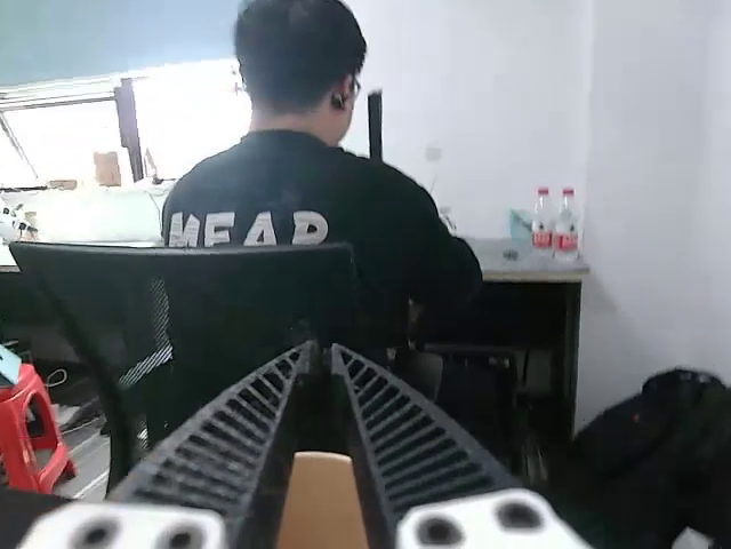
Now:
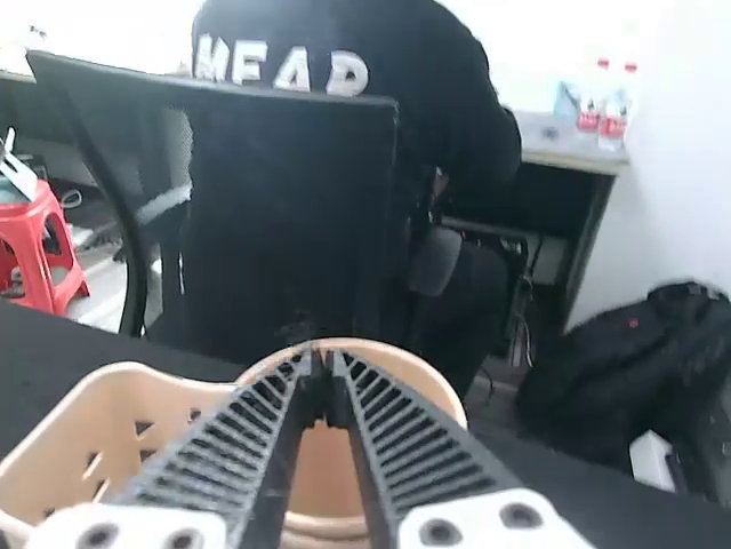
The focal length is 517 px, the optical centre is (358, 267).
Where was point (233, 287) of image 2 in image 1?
hidden
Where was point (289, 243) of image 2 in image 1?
hidden
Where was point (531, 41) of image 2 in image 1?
[474, 177]
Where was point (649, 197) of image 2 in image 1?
[616, 296]
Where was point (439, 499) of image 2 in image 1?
on the gripper
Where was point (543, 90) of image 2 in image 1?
[495, 216]
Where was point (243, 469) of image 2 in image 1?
on the gripper
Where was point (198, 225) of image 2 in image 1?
[178, 383]
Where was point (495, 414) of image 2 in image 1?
hidden
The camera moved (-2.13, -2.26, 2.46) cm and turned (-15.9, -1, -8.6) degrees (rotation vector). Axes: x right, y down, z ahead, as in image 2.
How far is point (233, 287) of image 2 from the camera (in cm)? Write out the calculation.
Match in image 1: hidden, so can't triangulate
Depth ≈ 68.2 cm
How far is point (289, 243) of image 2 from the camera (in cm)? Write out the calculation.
Match in image 1: hidden, so can't triangulate
Depth ≈ 63.1 cm
